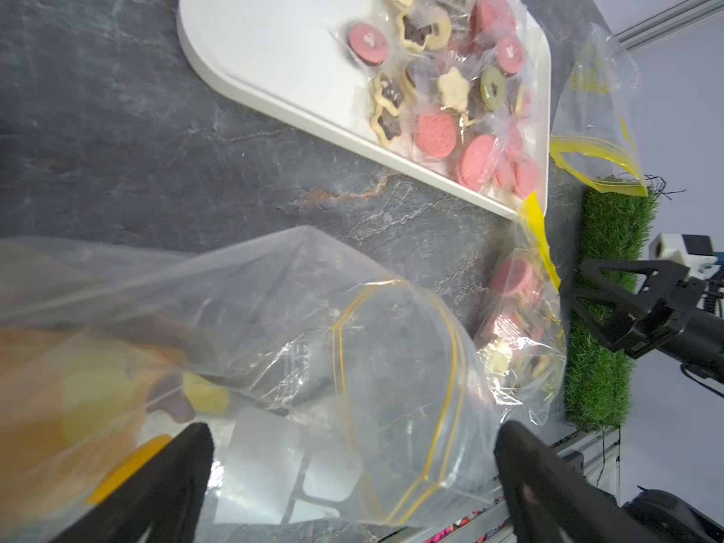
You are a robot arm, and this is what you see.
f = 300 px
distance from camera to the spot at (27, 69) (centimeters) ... 12.3
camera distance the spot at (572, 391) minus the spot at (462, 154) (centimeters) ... 18.4
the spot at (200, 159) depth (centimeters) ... 16.5
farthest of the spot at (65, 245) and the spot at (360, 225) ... spot at (360, 225)
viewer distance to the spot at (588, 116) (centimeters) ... 43.6
